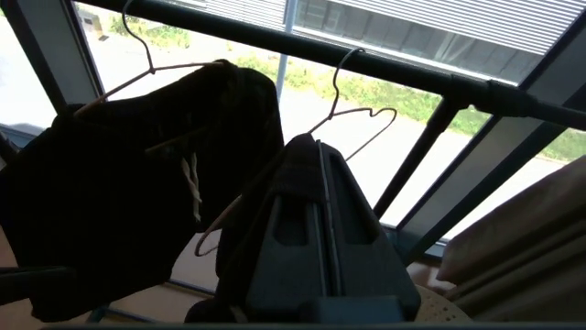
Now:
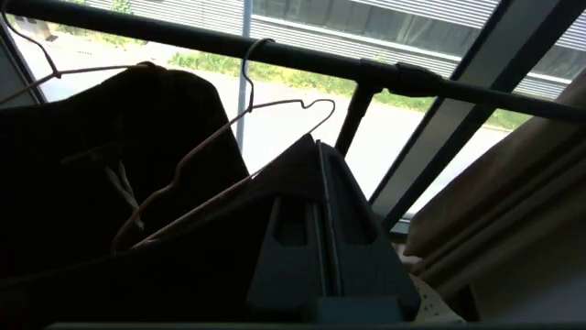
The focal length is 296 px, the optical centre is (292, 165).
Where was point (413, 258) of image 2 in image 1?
[447, 283]
